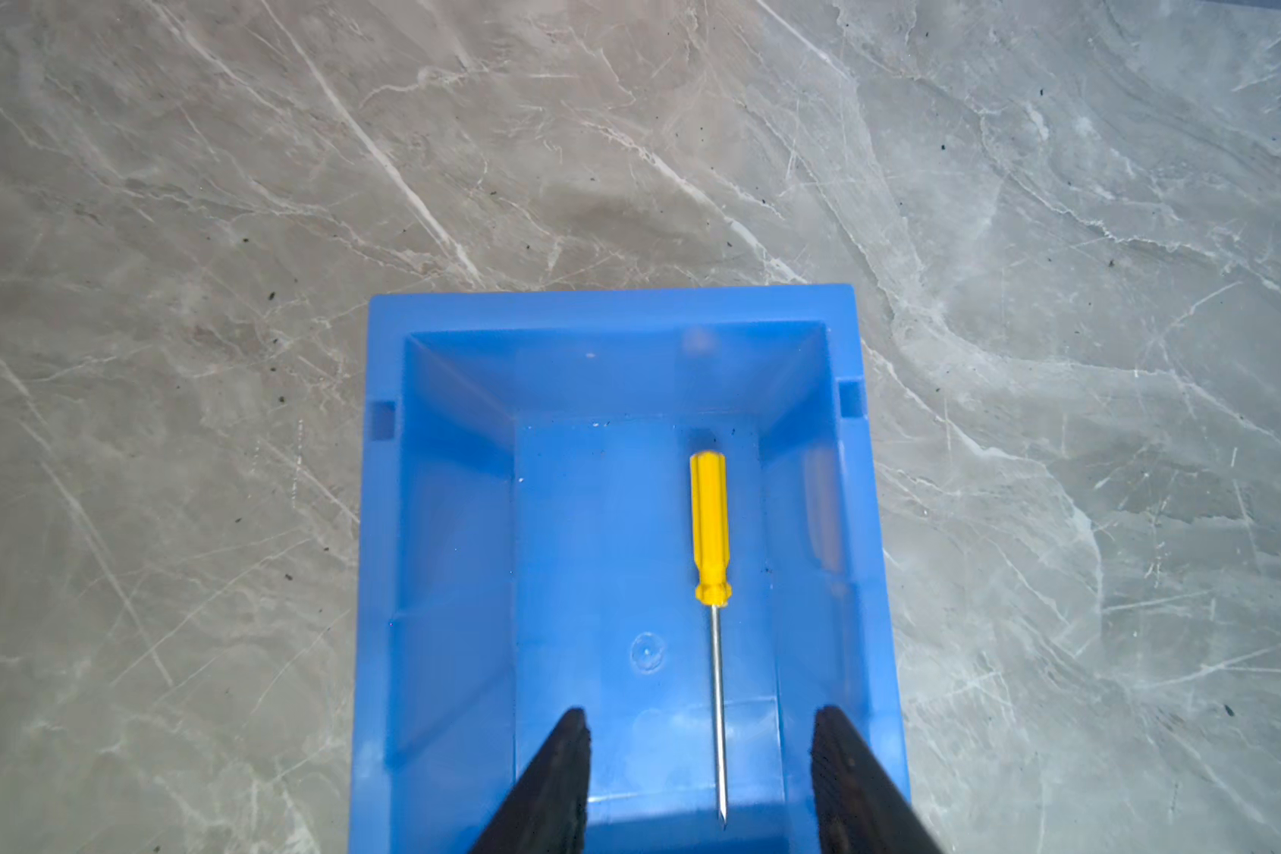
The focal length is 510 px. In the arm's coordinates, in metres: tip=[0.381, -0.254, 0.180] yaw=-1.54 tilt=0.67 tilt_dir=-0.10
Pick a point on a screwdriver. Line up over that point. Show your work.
Screwdriver: at (709, 466)
Spot straight below the gripper: (669, 624)
Gap right in the picture: about 0.018 m
Gap up in the picture: about 0.070 m
Picture right, in the arm's axes = (cos(yaw), sin(yaw)) = (cos(-1.54), sin(-1.54)) = (0.031, -1.000)
Picture up, in the arm's axes = (-sin(yaw), cos(yaw)) = (1.000, 0.031)
Move = gap right * picture right + gap up * picture up = 0.018 * (0.031, -1.000) + 0.070 * (1.000, 0.031) = (0.071, -0.016) m
Target = tip + move = (0.381, -0.254) + (0.071, -0.016) = (0.452, -0.270) m
Length of the move = sqrt(0.071^2 + (-0.016)^2) = 0.073 m
Lined up already (within 0.02 m)? 0.073 >= 0.02, so no
